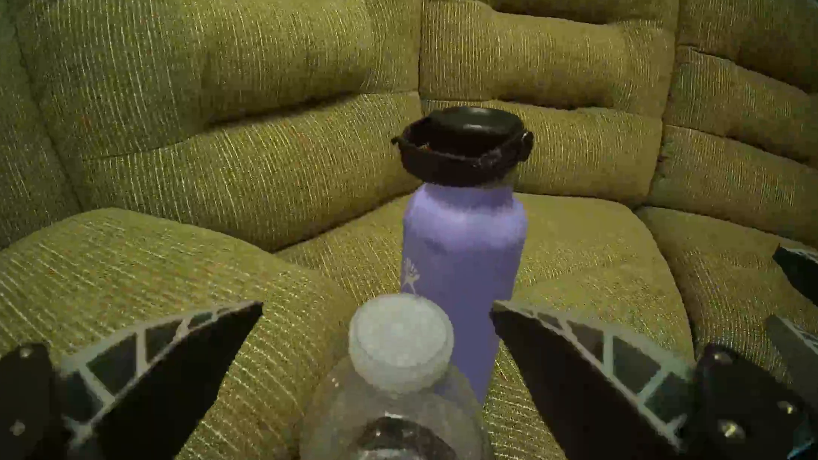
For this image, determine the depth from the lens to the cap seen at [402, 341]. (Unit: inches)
3.6
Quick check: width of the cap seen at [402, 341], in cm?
2.7
